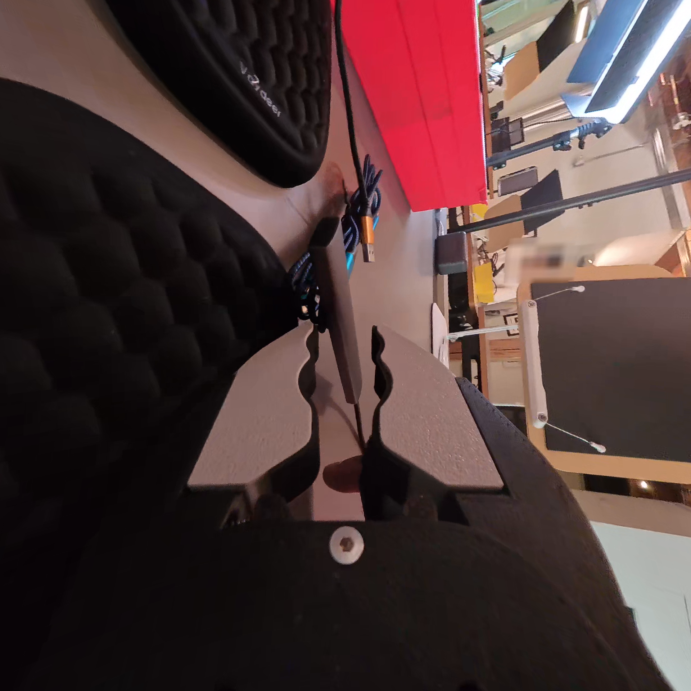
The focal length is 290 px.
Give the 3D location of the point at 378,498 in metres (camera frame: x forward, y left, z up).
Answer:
(0.145, -0.016, -0.076)

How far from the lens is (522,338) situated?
19.86 inches

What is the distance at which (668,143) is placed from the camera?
369.0cm

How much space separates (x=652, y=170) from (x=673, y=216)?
2.477 feet

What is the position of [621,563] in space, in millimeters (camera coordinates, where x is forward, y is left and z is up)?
(3342, -3180, -2508)

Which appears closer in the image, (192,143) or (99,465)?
(99,465)

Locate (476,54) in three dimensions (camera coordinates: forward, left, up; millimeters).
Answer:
(229, -104, 230)

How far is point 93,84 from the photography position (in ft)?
0.29

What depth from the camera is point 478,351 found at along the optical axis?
1.76 m

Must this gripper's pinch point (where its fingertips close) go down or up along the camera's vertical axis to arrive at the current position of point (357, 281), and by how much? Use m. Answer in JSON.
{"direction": "up", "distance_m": 0.048}

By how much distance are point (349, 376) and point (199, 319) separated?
0.291ft

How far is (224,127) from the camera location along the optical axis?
0.12 metres

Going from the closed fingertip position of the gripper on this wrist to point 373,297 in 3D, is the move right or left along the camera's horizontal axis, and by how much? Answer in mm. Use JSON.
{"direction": "right", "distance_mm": 27}

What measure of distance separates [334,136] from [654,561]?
17.170ft

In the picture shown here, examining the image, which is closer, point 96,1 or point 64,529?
point 64,529

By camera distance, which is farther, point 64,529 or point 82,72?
point 82,72

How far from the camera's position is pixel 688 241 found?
3592 millimetres

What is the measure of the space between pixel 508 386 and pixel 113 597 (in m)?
4.21

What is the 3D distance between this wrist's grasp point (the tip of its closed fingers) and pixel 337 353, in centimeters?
1.4

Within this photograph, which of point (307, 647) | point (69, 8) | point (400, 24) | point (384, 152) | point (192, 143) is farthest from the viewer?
point (384, 152)

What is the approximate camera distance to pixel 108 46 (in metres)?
0.09

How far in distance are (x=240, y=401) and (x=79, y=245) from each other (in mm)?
54

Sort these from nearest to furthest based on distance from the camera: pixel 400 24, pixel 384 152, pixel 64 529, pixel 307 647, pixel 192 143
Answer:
pixel 307 647 < pixel 64 529 < pixel 192 143 < pixel 400 24 < pixel 384 152

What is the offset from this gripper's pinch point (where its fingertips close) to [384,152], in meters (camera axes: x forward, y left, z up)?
(0.190, -0.046, 0.214)

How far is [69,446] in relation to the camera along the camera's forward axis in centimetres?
6.6

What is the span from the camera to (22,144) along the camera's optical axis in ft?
0.21

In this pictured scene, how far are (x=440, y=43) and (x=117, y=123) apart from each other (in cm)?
25.5
